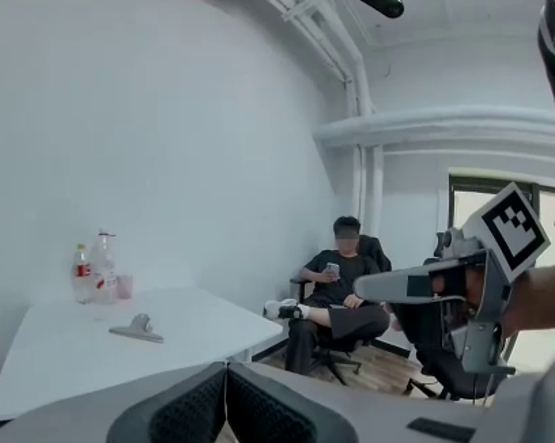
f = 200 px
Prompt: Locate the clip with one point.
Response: column 140, row 326

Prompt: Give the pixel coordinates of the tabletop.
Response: column 60, row 359

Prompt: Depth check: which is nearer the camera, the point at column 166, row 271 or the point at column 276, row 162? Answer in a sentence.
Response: The point at column 166, row 271 is closer to the camera.

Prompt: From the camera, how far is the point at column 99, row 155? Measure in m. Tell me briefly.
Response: 0.648 metres.

